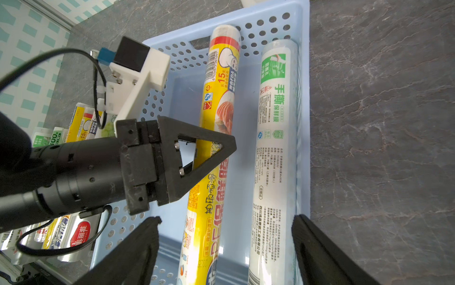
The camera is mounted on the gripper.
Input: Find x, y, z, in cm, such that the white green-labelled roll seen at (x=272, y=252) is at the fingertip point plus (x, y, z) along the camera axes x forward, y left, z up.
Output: (6.6, -4.9, -5.7)
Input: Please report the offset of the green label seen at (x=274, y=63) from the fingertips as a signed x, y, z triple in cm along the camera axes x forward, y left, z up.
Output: (10.5, -6.2, 13.8)
